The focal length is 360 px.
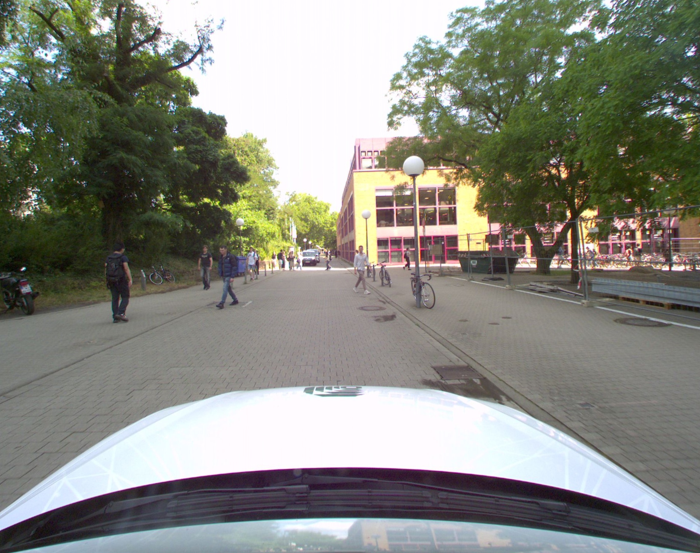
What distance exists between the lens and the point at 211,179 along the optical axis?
18.4m

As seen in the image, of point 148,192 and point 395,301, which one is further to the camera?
point 148,192

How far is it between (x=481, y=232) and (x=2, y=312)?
113 feet

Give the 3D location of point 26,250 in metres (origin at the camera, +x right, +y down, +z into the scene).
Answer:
(-10.63, -0.84, 11.03)

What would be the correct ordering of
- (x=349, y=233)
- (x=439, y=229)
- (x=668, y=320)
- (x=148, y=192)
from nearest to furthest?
(x=668, y=320)
(x=148, y=192)
(x=439, y=229)
(x=349, y=233)

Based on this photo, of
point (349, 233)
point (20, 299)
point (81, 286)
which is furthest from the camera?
point (349, 233)

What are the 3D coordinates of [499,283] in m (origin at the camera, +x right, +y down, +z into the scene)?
(5.56, 0.24, 13.84)

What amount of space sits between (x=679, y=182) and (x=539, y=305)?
354cm

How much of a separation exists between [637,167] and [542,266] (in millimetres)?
14532

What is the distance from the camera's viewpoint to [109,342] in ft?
20.1

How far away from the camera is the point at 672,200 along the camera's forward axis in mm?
6899

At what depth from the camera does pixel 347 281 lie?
783 inches

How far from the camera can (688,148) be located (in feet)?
22.6

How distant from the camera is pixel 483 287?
43.7ft

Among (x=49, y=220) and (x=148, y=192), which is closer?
(x=49, y=220)

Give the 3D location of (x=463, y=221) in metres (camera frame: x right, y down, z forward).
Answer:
(10.81, -5.32, 34.82)

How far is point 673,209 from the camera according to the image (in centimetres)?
613

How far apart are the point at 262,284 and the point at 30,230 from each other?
9.29m

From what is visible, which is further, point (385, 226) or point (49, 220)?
point (385, 226)

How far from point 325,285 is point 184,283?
697 centimetres

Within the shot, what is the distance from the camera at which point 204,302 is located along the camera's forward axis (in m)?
11.1

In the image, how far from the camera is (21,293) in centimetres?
849

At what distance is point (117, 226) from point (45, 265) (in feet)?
12.4
